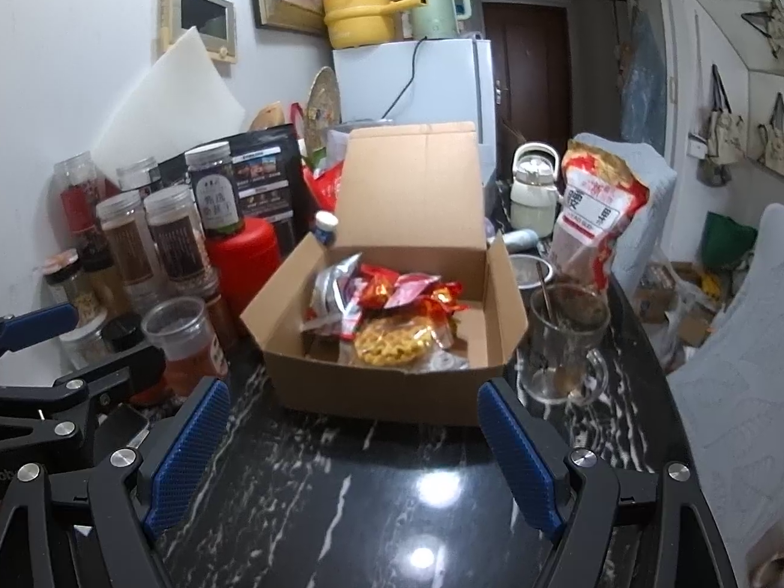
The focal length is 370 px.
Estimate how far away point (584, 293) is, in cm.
34.8
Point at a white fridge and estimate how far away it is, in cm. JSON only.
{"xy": [452, 86], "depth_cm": 101.1}
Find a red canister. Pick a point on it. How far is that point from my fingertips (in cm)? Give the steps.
Where the fingertips would meet: pixel (357, 379), depth ≈ 12.9 cm
Red canister: pixel (246, 256), depth ≈ 46.1 cm
Forward = object depth - fingertip depth = 46.1 - 12.9 = 33.2 cm
Right of the fingertips ≈ -13.9 cm
Down from the fingertips ≈ -6.3 cm
Distance = √(forward² + right² + down²) = √(33.2² + (-13.9)² + (-6.3)²) = 36.5 cm
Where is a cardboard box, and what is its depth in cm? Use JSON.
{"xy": [409, 211], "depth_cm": 54.4}
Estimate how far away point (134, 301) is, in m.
0.411
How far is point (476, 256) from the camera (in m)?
0.499
